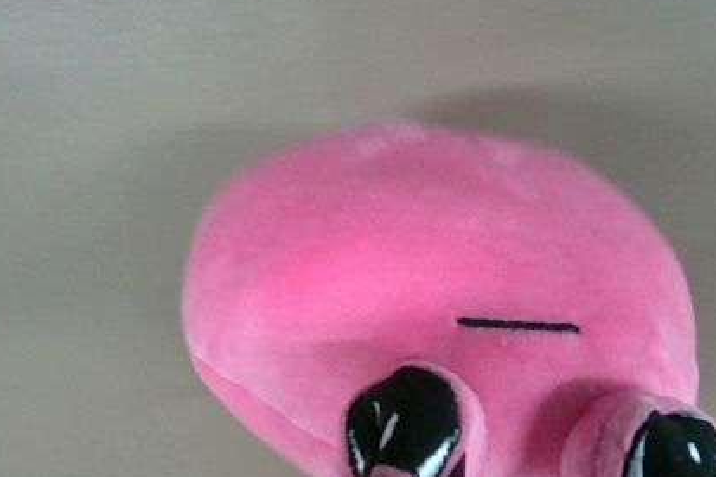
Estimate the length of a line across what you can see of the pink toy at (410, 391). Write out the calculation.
True span ~ 18.0 cm
Edge pixels: (243, 420), (694, 343)
Span in the image = sqrt((694 - 243)**2 + (420 - 343)**2) = 458 px
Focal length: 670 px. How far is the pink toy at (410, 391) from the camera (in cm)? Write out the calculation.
Distance = focal length * true span / span in the image = 670 * 18.0 / 458 = 26.3 cm
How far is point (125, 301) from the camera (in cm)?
40.5
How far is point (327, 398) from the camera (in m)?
0.235
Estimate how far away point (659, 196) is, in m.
0.410
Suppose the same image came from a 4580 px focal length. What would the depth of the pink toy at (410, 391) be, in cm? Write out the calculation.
Distance = focal length * true span / span in the image = 4580 * 18.0 / 458 = 180.0 cm
